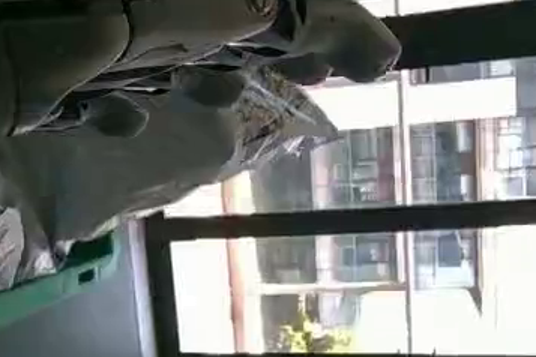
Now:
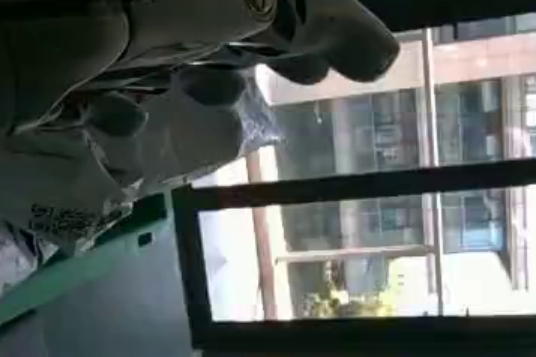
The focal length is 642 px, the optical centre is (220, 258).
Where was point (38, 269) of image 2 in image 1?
out of view
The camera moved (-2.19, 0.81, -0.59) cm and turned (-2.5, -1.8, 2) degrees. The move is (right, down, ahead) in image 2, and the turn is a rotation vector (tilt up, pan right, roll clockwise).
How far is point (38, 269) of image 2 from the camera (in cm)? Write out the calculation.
Match in image 1: out of view, so can't triangulate
Estimated depth ≈ 28.0 cm
